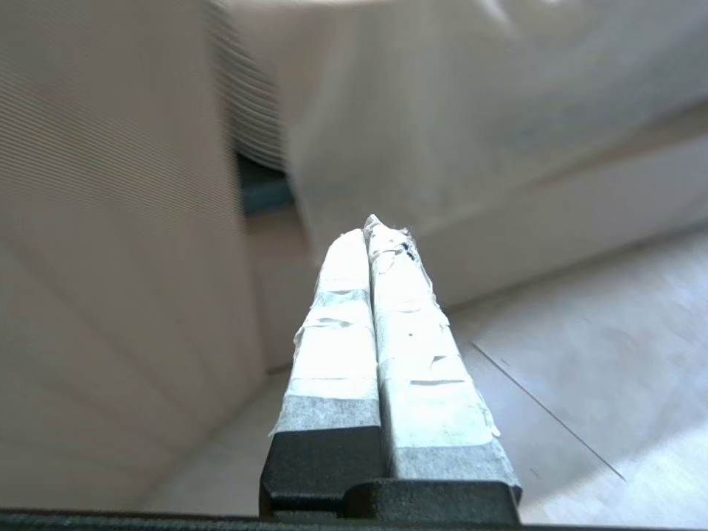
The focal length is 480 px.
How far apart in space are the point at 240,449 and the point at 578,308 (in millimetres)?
721

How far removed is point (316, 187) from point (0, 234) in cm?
28.2

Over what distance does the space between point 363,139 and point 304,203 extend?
3.46 inches

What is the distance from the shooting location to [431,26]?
37.3cm

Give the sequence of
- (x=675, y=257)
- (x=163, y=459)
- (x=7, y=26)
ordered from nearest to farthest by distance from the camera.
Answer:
(x=7, y=26) < (x=163, y=459) < (x=675, y=257)

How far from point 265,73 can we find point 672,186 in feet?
2.093

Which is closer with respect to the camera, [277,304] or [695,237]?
[277,304]

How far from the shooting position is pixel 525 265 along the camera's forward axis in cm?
81.0

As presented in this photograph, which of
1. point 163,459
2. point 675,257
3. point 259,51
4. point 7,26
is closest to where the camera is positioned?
point 7,26

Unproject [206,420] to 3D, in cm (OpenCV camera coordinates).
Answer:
(-22.8, 23.8, 71.2)

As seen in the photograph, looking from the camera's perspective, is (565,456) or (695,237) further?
(695,237)

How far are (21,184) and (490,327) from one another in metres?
0.865

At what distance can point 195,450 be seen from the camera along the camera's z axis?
0.776m

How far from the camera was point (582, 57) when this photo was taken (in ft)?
1.512

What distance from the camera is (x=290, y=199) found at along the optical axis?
1.635ft

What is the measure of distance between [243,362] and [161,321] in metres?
0.239

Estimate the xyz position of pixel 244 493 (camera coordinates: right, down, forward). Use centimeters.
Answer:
(-17.8, 37.1, 75.3)

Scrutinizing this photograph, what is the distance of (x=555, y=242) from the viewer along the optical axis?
755 millimetres

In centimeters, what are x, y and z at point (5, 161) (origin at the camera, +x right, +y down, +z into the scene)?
(-17.3, -5.1, 22.3)

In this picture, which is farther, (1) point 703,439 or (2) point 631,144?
(1) point 703,439

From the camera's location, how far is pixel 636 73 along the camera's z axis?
511 millimetres

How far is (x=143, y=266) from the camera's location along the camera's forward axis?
34.8 centimetres

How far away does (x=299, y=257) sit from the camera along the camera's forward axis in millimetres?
496
